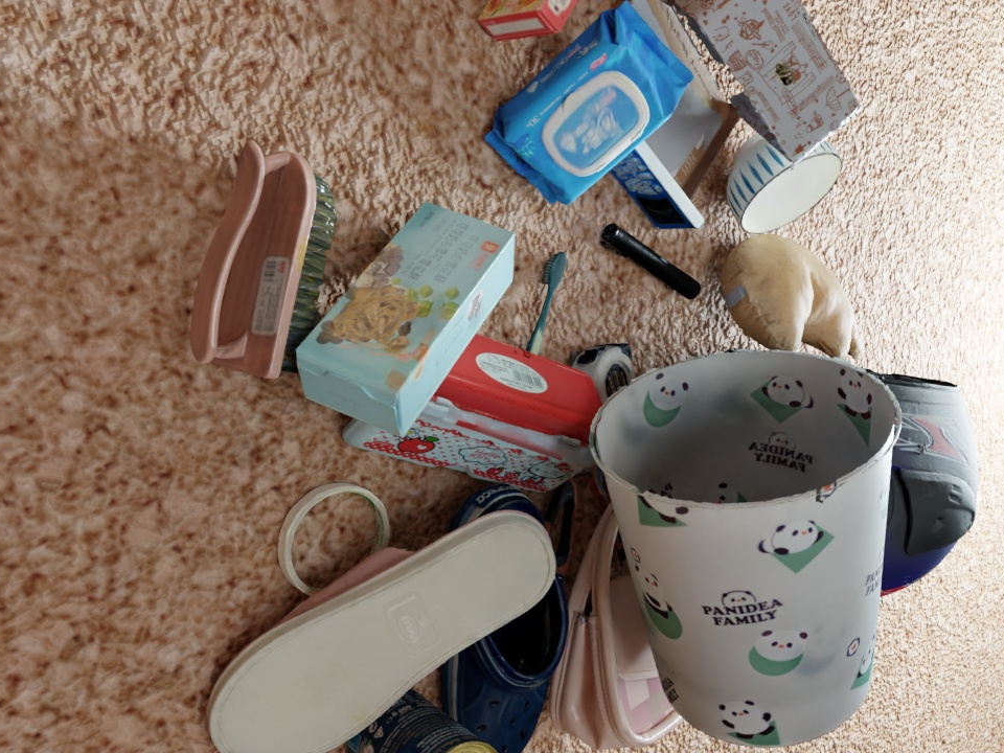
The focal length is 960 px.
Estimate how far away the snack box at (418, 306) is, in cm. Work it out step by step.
Edge pixels: (476, 218), (339, 413)
Physical span ≈ 16.3 cm
Apparent span = sqrt((476 - 339)^2 + (413 - 218)^2) = 238 px
Distance = focal length * physical span / apparent span = 960 * 16.3 / 238 = 65.7 cm
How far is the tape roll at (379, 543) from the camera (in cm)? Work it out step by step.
Edge pixels: (280, 568), (382, 502)
Physical span ≈ 9.0 cm
Apparent span = sqrt((382 - 280)^2 + (568 - 502)^2) = 121 px
Distance = focal length * physical span / apparent span = 960 * 9.0 / 121 = 71.4 cm
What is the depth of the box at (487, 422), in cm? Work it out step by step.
Edge pixels: (351, 420), (576, 476)
Physical span ≈ 18.2 cm
Apparent span = sqrt((576 - 351)^2 + (476 - 420)^2) = 232 px
Distance = focal length * physical span / apparent span = 960 * 18.2 / 232 = 75.3 cm
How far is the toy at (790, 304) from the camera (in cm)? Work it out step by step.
Edge pixels: (724, 301), (850, 302)
Physical span ≈ 13.2 cm
Apparent span = sqrt((850 - 724)^2 + (302 - 301)^2) = 126 px
Distance = focal length * physical span / apparent span = 960 * 13.2 / 126 = 100.6 cm
